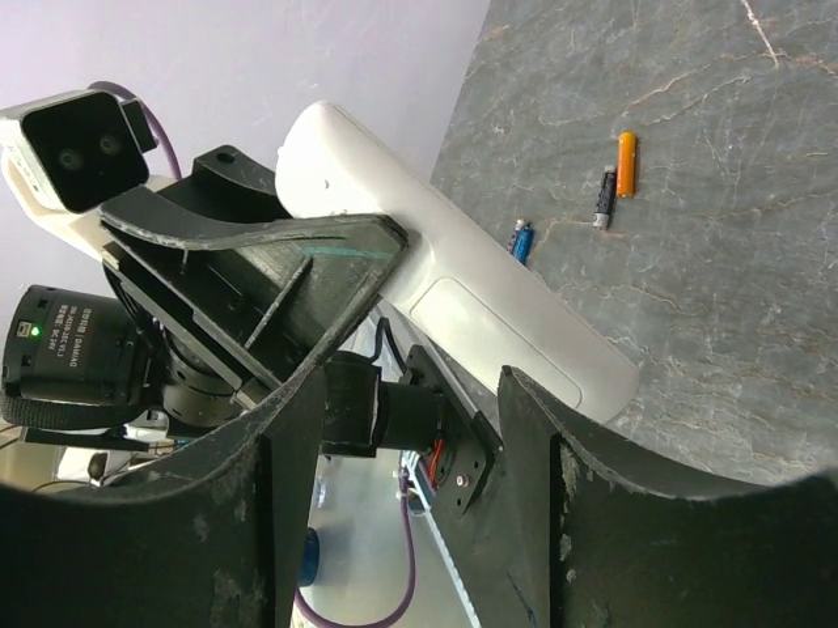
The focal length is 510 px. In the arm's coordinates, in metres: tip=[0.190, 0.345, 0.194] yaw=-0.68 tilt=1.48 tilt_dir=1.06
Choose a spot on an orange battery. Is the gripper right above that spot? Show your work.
Orange battery: pixel (626, 153)
Spot straight below the gripper: (783, 441)
Gap right in the image ≈ -0.026 m
Gap up in the image ≈ 0.193 m
Image right, in the arm's axes = (cos(yaw), sin(yaw)) = (cos(-0.68), sin(-0.68)) = (0.778, -0.629)
Image up, in the arm's axes = (-sin(yaw), cos(yaw)) = (0.629, 0.778)
Move = gap right × image right + gap up × image up = -0.026 × (0.778, -0.629) + 0.193 × (0.629, 0.778) = (0.101, 0.167) m
New position = tip + move = (0.190, 0.345) + (0.101, 0.167) = (0.291, 0.512) m
Distance to move = √(0.101² + 0.167²) = 0.195 m
Lined up (within 0.02 m)? 0.195 ≥ 0.02, so no
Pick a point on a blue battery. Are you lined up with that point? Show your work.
Blue battery: pixel (525, 232)
Spot straight below the gripper: (783, 441)
Gap right in the image ≈ -0.134 m
Gap up in the image ≈ 0.204 m
Image right, in the arm's axes = (cos(yaw), sin(yaw)) = (cos(-0.68), sin(-0.68)) = (0.778, -0.629)
Image up, in the arm's axes = (-sin(yaw), cos(yaw)) = (0.629, 0.778)
Move = gap right × image right + gap up × image up = -0.134 × (0.778, -0.629) + 0.204 × (0.629, 0.778) = (0.024, 0.243) m
New position = tip + move = (0.190, 0.345) + (0.024, 0.243) = (0.214, 0.588) m
Distance to move = √(0.024² + 0.243²) = 0.244 m
Lined up (within 0.02 m)? 0.244 ≥ 0.02, so no
